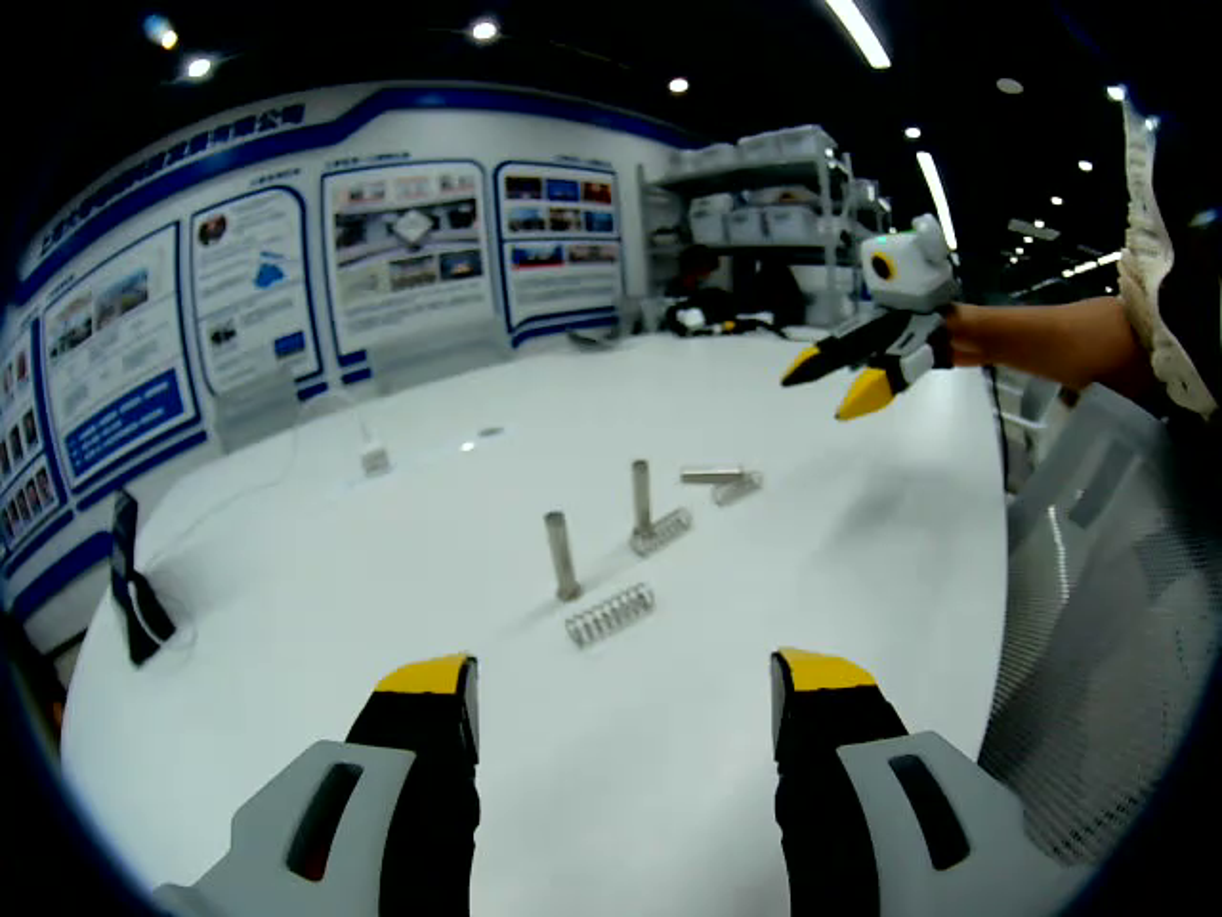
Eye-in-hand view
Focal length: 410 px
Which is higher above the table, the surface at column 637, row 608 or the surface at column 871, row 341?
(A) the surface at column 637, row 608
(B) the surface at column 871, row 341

(B)

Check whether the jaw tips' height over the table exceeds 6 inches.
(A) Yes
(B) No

(B)

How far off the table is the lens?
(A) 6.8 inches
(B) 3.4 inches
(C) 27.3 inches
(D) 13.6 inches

(A)

